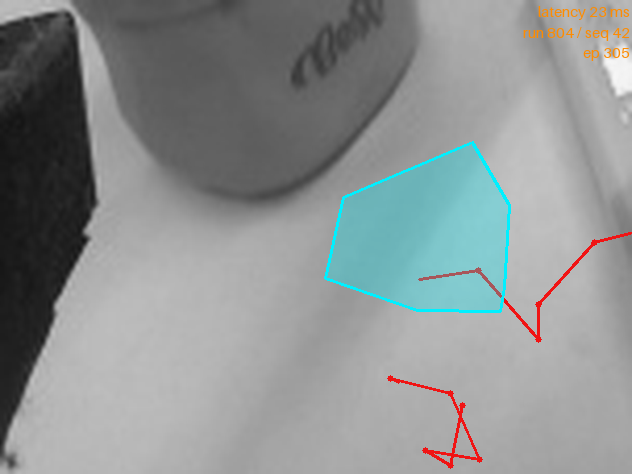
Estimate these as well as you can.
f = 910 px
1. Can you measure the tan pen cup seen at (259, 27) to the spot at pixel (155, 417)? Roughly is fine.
About 4 inches
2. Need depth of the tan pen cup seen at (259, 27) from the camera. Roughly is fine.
About 8 inches
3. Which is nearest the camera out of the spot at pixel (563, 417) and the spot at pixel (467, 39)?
The spot at pixel (563, 417)
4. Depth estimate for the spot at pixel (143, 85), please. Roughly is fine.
About 8 inches
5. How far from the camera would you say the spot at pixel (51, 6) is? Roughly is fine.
About 13 inches
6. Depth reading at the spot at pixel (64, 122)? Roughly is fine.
About 4 inches
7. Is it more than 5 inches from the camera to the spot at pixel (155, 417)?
Yes
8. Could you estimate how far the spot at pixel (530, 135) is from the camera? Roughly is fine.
About 8 inches
